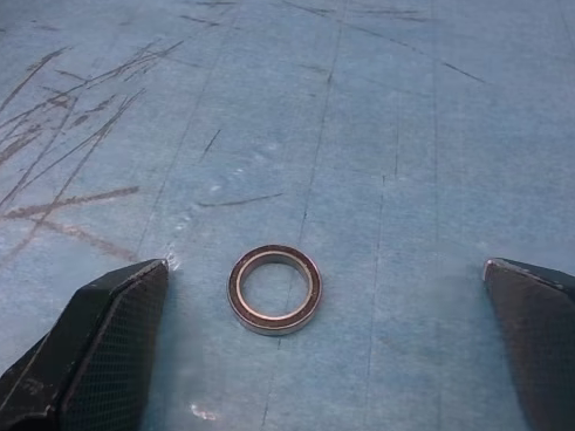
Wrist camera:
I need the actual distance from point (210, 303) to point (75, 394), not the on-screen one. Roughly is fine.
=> 4 centimetres
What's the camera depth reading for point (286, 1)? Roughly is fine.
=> 17 centimetres
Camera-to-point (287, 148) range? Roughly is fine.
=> 13 centimetres
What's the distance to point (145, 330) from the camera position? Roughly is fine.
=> 9 centimetres
